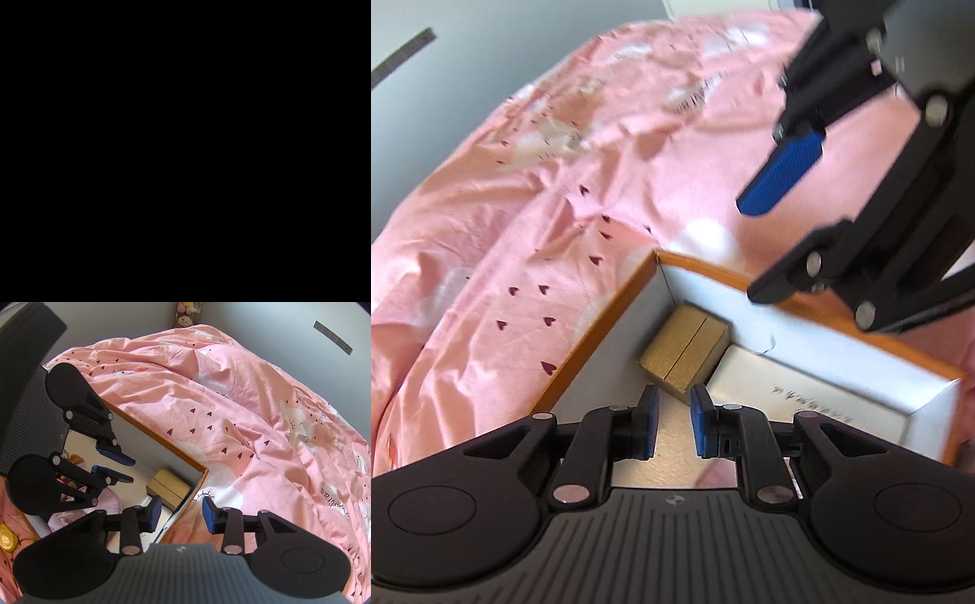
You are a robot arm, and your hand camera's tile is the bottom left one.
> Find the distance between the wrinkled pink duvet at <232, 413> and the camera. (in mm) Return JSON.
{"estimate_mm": 442}
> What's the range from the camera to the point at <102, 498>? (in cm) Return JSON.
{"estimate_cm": 24}
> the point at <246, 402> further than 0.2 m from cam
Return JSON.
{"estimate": true}
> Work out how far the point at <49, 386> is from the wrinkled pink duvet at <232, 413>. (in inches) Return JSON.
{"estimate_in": 17}
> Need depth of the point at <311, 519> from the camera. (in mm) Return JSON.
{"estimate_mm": 240}
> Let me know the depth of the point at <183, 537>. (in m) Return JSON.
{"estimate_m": 0.27}
